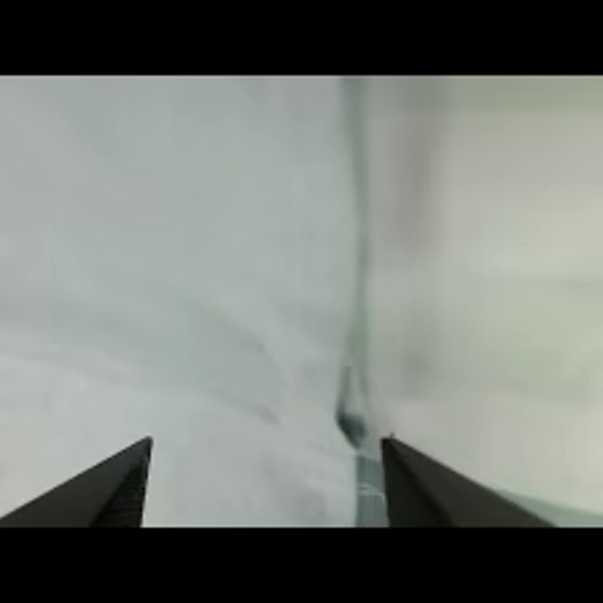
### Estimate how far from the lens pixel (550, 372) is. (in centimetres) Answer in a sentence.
Pixel (550, 372) is at a depth of 19 cm.

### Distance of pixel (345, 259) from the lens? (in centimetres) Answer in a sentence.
Pixel (345, 259) is at a depth of 20 cm.

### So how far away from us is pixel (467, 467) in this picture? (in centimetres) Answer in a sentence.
The camera is separated from pixel (467, 467) by 23 cm.

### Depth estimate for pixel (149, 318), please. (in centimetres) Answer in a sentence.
The depth of pixel (149, 318) is 27 cm.

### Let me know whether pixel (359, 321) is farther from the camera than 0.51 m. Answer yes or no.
no

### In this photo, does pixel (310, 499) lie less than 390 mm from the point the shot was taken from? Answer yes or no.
yes

